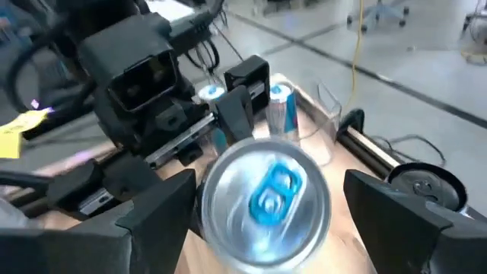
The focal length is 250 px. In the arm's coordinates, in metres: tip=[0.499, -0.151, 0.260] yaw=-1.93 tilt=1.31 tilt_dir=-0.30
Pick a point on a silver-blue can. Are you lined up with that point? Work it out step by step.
Silver-blue can: at (281, 113)
Going straight down, the gripper lands at: (271, 180)
Gap right in the picture ≈ 0.017 m
Gap up in the picture ≈ 0.260 m
Picture right, in the arm's axes = (cos(yaw), sin(yaw)) = (cos(-1.93), sin(-1.93)) = (-0.352, -0.936)
Picture up, in the arm's axes = (-sin(yaw), cos(yaw)) = (0.936, -0.352)
Move = gap right × picture right + gap up × picture up = 0.017 × (-0.352, -0.936) + 0.260 × (0.936, -0.352) = (0.237, -0.107) m
New position = tip + move = (0.499, -0.151) + (0.237, -0.107) = (0.736, -0.258) m
Length of the move = √(0.237² + (-0.107)²) = 0.260 m
Lined up (within 0.02 m)? 0.260 ≥ 0.02, so no
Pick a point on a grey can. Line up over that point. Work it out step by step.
Grey can: at (266, 205)
Going straight down, the gripper lands at: (271, 180)
Gap right in the picture ≈ -0.003 m
Gap up in the picture ≈ -0.015 m
Picture right, in the arm's axes = (cos(yaw), sin(yaw)) = (cos(-1.93), sin(-1.93)) = (-0.352, -0.936)
Picture up, in the arm's axes = (-sin(yaw), cos(yaw)) = (0.936, -0.352)
Move = gap right × picture right + gap up × picture up = -0.003 × (-0.352, -0.936) + (-0.015) × (0.936, -0.352) = (-0.013, 0.008) m
New position = tip + move = (0.499, -0.151) + (-0.013, 0.008) = (0.486, -0.143) m
Length of the move = √((-0.013)² + 0.008²) = 0.015 m
Lined up to begin with (within 0.02 m)? 0.015 < 0.02, so yes
